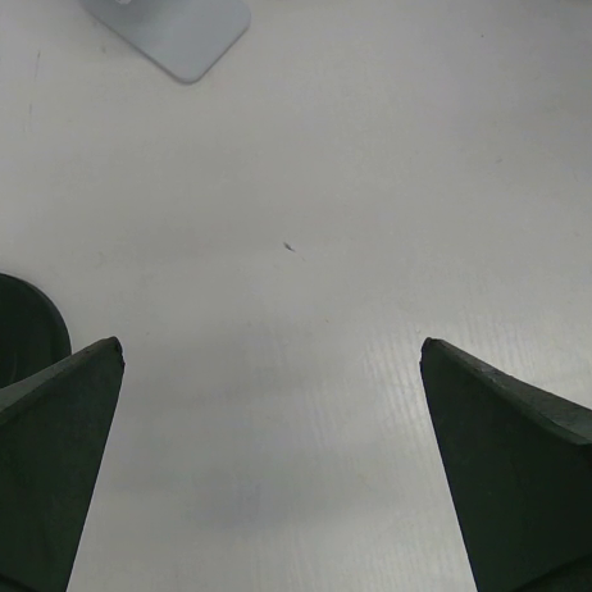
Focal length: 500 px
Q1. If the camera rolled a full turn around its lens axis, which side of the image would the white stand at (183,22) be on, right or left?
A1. left

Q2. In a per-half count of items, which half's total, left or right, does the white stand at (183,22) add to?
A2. left

